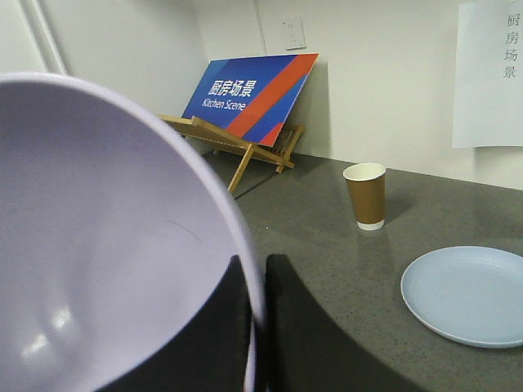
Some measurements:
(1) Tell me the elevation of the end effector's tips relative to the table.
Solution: 17.1 inches.
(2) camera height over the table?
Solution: 20.0 inches.
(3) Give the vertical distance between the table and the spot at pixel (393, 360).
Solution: 0.0 inches.
